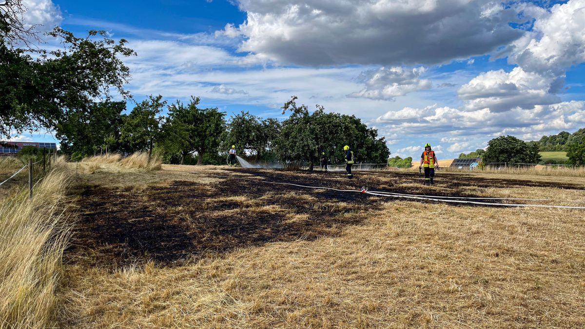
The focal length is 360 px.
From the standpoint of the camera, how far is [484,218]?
836 centimetres

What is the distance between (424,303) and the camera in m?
4.00

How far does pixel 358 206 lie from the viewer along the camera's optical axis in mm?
9727

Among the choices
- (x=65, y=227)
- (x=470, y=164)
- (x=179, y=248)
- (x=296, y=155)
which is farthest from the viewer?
(x=470, y=164)

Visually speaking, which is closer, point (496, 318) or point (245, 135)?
point (496, 318)

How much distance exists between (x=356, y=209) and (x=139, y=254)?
5.40 m

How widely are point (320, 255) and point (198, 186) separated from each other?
9.25 m

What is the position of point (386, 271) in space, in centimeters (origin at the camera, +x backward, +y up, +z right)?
(-492, -146, 129)

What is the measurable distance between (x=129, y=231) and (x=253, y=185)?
725cm

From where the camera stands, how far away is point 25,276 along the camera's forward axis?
4.23m

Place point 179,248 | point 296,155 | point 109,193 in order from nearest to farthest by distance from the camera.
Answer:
point 179,248
point 109,193
point 296,155

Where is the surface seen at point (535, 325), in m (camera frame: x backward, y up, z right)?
(-3.60, -1.61, 2.43)

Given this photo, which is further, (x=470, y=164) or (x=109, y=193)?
(x=470, y=164)

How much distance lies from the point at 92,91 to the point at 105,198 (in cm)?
565

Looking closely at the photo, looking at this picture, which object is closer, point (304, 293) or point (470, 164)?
point (304, 293)

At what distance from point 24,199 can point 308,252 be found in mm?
6726

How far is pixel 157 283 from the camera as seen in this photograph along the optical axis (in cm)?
460

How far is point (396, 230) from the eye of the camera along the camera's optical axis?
6930mm

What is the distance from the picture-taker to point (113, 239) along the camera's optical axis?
6734 mm

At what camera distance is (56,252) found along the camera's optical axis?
16.9 ft

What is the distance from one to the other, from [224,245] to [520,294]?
14.2 ft

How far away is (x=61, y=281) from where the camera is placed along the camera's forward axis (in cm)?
475

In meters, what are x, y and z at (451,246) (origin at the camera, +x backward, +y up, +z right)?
(-6.04, -1.38, 2.67)
